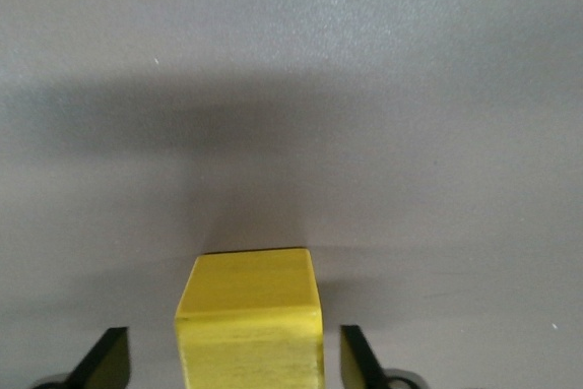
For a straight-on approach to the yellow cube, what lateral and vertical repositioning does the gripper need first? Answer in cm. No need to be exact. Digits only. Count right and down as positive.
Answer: [1, -2]
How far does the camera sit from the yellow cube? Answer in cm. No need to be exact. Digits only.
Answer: 13
